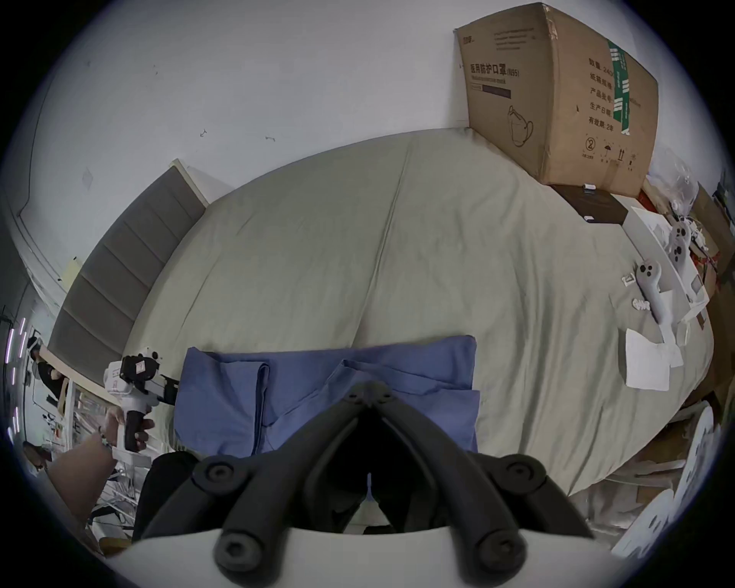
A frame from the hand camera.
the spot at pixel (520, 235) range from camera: 31 cm
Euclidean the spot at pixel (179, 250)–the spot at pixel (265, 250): 69 cm
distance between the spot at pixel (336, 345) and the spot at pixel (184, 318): 45 cm
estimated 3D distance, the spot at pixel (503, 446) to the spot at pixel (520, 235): 33 cm
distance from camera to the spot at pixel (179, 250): 74 cm
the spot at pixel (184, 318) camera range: 43 cm
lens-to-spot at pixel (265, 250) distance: 47 cm
